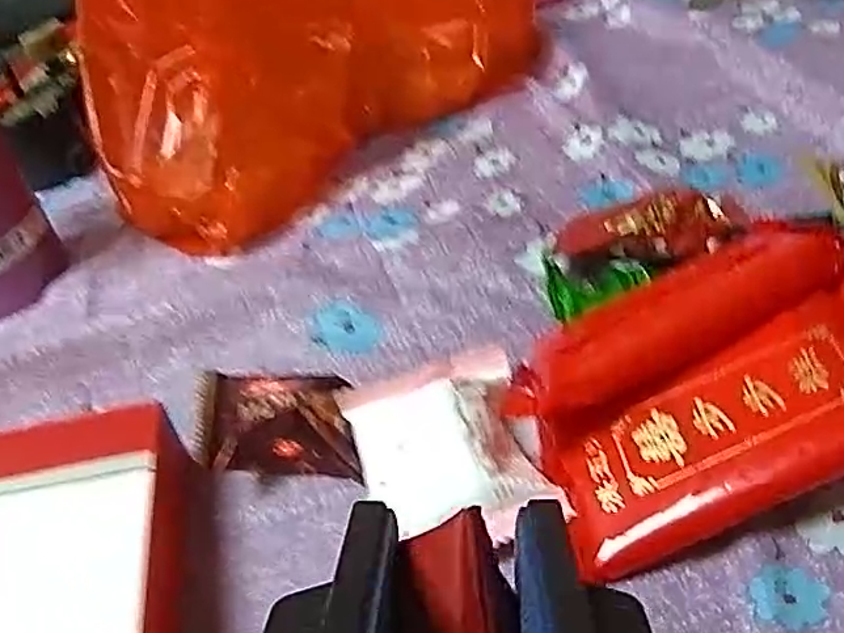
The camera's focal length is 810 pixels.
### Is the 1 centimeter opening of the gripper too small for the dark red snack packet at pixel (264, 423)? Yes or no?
yes

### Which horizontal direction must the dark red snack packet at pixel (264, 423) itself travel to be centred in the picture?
right

